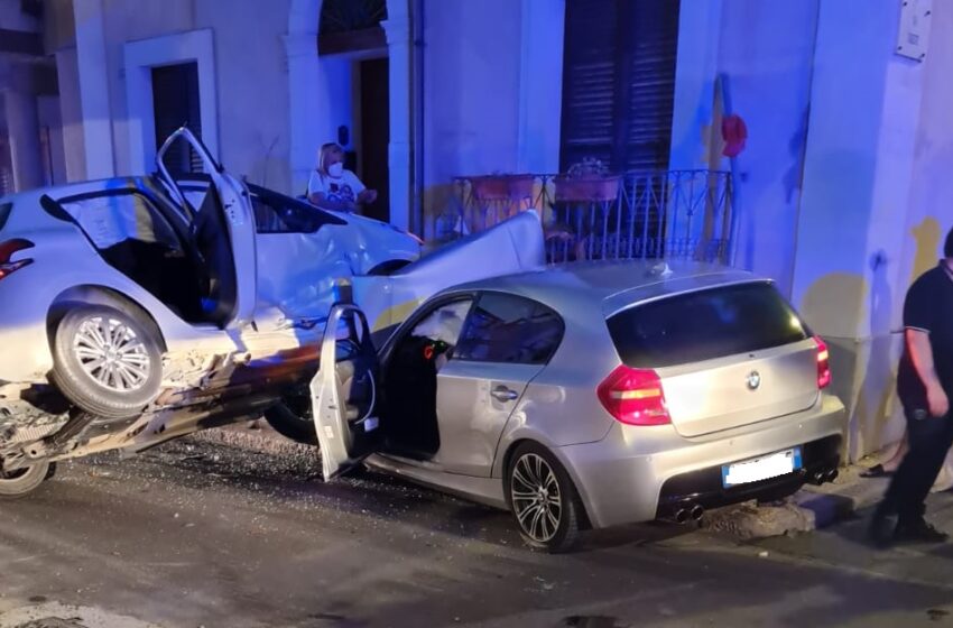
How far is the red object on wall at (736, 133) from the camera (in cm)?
622.7
